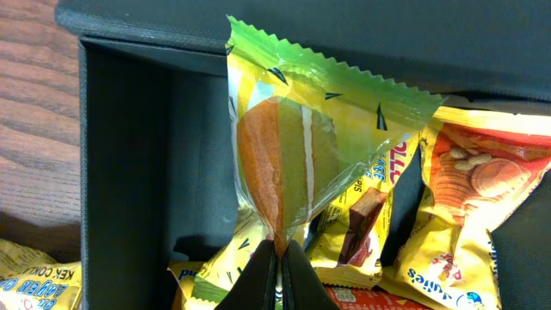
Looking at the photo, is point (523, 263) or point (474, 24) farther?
point (523, 263)

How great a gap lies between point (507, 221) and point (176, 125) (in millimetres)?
191

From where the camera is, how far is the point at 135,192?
128 mm

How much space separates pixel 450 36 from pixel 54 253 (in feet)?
0.77

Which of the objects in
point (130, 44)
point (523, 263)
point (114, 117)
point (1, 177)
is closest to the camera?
point (130, 44)

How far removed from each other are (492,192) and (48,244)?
248mm

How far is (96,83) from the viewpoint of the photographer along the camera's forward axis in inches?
3.38

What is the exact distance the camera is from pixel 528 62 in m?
0.09

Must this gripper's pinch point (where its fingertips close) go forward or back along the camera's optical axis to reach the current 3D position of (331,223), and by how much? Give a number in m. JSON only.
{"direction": "forward", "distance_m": 0.060}

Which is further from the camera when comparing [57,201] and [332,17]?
[57,201]

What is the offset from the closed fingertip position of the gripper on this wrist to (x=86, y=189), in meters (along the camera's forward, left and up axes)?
(-0.007, 0.060, 0.023)

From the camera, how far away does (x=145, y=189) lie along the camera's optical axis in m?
0.14

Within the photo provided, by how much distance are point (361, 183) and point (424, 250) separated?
0.167ft

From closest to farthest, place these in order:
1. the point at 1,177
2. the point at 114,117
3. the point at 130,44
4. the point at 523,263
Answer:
the point at 130,44
the point at 114,117
the point at 523,263
the point at 1,177

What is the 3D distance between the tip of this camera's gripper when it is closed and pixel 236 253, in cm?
4.5

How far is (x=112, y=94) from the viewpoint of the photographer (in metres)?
0.10

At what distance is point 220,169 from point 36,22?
0.13 meters

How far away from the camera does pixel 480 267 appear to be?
0.457 ft

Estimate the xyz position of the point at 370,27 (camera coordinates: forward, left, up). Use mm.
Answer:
(83, -28, 38)

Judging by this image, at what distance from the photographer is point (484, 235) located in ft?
0.47

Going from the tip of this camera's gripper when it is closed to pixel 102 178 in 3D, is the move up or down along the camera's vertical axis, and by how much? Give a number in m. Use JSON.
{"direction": "up", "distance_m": 0.026}

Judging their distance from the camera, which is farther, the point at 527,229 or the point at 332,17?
the point at 527,229

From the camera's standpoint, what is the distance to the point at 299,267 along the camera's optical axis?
72 mm

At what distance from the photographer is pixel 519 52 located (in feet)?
0.28

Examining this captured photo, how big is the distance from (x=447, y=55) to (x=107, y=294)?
0.15 m

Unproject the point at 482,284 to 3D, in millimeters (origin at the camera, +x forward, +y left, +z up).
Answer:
(136, -101, -64)

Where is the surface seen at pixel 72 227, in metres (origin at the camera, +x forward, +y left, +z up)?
(0.171, 0.126, -0.045)
